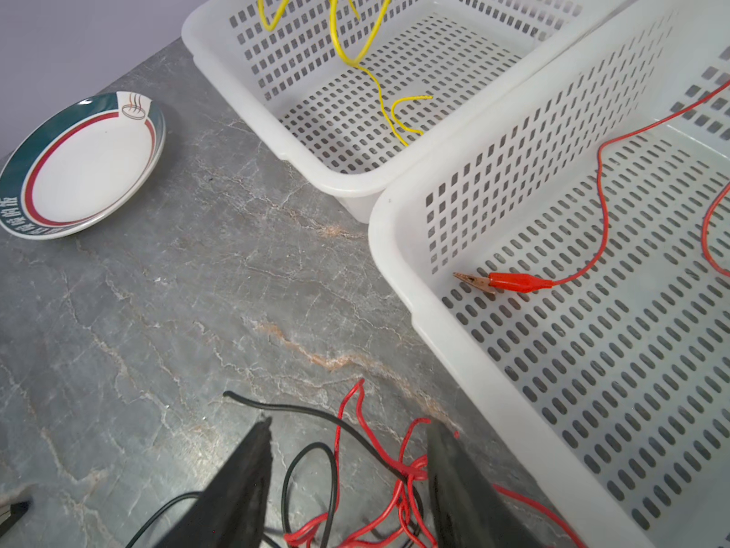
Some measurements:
Q: Could you estimate how far the point at (615, 352) is from the camera in meters? A rough figure will do. Leave out the unit.
A: 0.23
Q: So is the point at (265, 397) further from the camera than 0.15 m, would you say? Answer yes or no.
A: yes
Q: How far from the camera would you say the point at (357, 262) is in meters? A rough figure will do. Leave out the unit.
A: 0.28
Q: Estimate how far from the lens the point at (274, 357) is. (Unit: meters) A rough figure will do. Leave out the unit.
A: 0.25
Q: Checking: how far is the point at (265, 397) from the point at (357, 262) in meters? A rough figure will do. Leave out the unit.
A: 0.13
Q: Tell me how far into the scene the point at (620, 486) sits, measured from the camera. (Unit: meters) A rough figure will do. Leave out the unit.
A: 0.20
Q: From this vantage point, how far off is the point at (423, 56) in meters? A rough figure will do. Leave out the unit.
A: 0.36
Q: If I'm looking through this camera, how far away is the point at (378, 116) in meters? A rough figure will do. Leave out the unit.
A: 0.33
